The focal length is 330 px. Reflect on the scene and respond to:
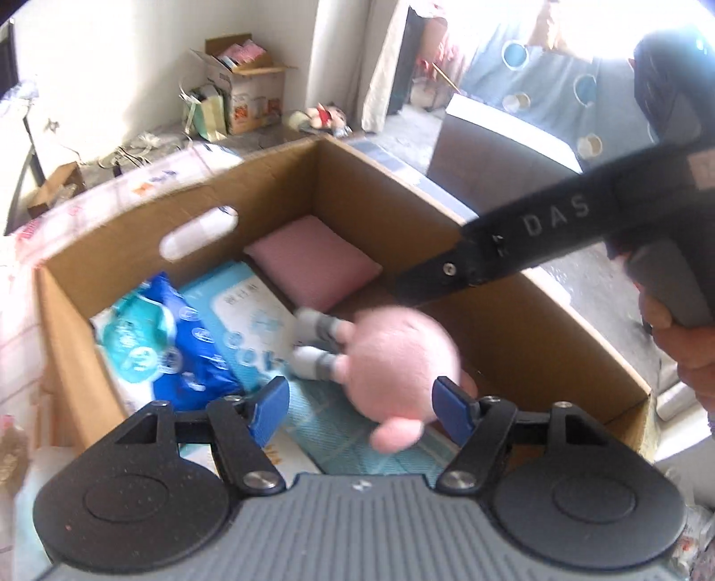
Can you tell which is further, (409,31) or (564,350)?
(409,31)

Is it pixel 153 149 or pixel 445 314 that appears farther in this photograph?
pixel 153 149

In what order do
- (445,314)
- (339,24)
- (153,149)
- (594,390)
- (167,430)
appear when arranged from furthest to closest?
(153,149) > (339,24) > (445,314) > (594,390) > (167,430)

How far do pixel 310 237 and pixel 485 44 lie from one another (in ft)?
7.093

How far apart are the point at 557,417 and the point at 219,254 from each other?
28.2 centimetres

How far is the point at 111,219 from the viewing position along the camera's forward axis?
177 mm

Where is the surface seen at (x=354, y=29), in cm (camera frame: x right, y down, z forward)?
(-3.5, -118.0, 106.7)

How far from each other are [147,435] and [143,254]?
0.655 feet

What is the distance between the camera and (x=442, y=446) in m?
0.213

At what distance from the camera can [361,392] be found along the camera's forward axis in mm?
189

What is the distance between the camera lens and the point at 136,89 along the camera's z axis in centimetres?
107.1

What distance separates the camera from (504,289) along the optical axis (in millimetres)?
229

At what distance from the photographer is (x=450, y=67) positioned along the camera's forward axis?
185.5 cm

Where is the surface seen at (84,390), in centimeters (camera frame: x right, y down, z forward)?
(-15.0, 4.6, 12.8)

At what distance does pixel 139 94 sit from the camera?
1099 mm

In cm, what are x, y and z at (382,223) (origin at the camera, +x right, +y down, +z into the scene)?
(1.8, -7.1, 28.5)

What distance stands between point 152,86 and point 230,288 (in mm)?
1640

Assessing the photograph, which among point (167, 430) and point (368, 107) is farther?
point (368, 107)

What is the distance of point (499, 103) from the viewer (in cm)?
170.2

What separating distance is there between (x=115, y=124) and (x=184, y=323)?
66.63 inches

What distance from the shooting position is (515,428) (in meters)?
0.085

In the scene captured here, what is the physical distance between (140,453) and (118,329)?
0.185m

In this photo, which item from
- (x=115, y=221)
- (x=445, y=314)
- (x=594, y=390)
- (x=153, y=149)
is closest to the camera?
(x=115, y=221)
